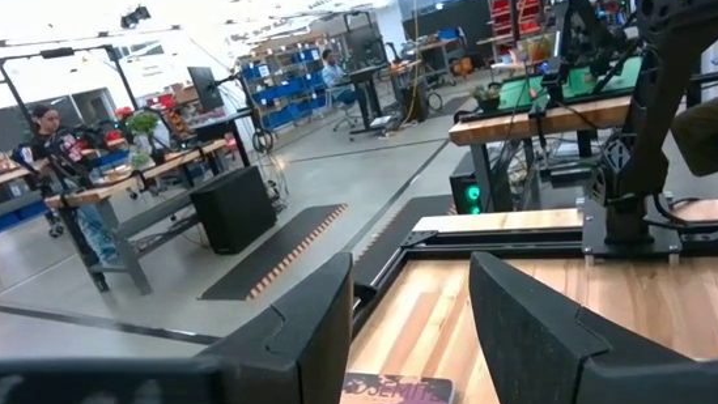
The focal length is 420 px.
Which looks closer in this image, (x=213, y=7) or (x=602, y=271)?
(x=602, y=271)

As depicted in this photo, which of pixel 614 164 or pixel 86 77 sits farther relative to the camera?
pixel 86 77

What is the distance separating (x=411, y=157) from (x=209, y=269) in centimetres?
224.7

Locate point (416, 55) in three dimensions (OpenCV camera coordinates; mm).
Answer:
(726, -1831, 5250)

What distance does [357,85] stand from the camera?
17.887ft

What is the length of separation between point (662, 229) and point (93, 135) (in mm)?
3701

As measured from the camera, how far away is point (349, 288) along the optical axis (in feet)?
0.299

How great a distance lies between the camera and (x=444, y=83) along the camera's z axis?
556.0 centimetres

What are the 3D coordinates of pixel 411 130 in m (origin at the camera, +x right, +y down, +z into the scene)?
(0.669, -0.910, 5.337)

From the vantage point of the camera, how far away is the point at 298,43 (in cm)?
567.2

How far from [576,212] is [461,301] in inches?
11.80

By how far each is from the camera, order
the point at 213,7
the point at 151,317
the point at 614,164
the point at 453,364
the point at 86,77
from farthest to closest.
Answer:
the point at 213,7 > the point at 86,77 > the point at 151,317 > the point at 614,164 > the point at 453,364

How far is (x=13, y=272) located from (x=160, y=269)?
221.8 cm

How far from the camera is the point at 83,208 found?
11.014ft

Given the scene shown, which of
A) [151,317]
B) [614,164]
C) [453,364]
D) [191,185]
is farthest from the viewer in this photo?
[191,185]

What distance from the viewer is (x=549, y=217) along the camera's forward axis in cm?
75.8

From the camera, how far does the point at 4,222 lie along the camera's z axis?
4.657 m

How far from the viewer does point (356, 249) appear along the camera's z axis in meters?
2.821

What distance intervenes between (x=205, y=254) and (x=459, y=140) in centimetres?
256.5

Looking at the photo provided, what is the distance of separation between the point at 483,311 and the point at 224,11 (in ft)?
20.145

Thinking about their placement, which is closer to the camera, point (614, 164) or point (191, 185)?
point (614, 164)

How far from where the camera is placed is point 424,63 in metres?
5.425

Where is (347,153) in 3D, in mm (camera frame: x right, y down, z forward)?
(-136, -596, 5239)
